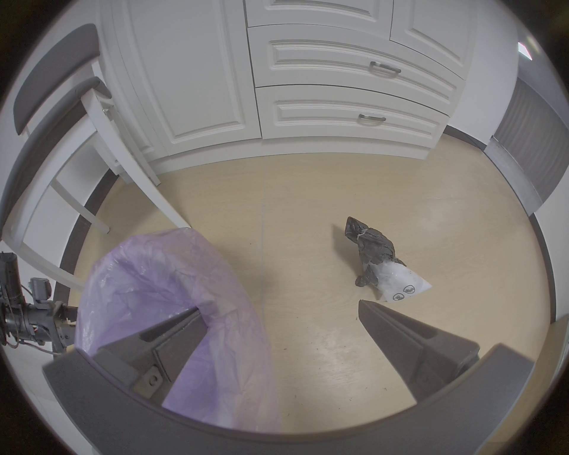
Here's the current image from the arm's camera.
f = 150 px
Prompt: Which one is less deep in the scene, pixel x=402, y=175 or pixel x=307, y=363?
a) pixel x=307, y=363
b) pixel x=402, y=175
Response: a

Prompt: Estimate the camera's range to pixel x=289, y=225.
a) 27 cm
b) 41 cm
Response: b

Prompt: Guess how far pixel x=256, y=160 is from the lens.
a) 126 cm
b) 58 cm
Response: b

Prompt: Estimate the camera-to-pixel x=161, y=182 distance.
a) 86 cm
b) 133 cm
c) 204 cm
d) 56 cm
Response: d

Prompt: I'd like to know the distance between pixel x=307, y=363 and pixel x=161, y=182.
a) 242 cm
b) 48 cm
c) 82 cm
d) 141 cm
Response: c

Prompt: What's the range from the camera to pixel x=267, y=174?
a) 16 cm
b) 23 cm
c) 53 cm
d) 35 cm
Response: c

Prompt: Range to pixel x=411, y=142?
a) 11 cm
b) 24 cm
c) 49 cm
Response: c

